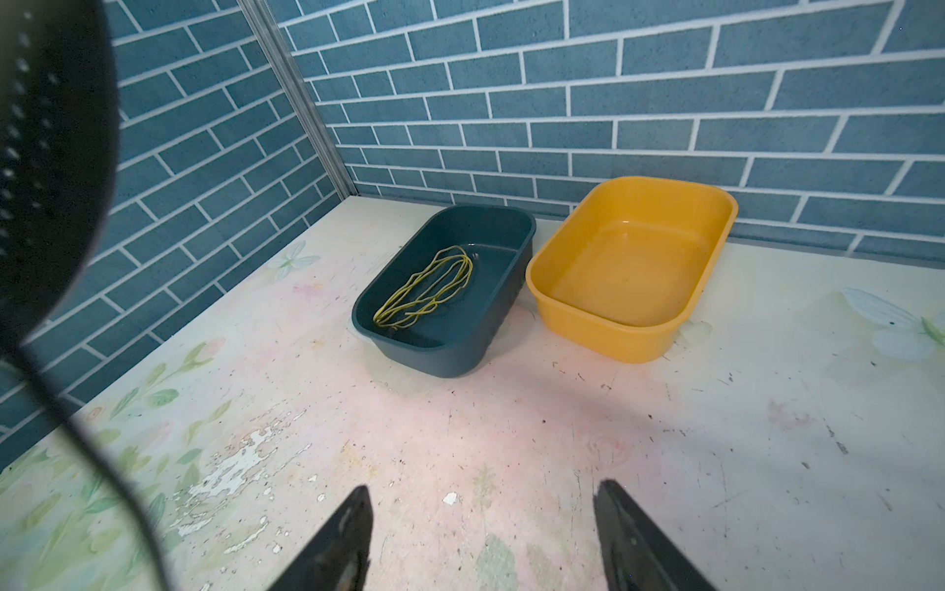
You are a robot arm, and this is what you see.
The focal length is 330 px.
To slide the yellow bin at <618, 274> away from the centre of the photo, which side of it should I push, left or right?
Left

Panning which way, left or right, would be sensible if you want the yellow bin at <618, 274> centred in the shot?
Right

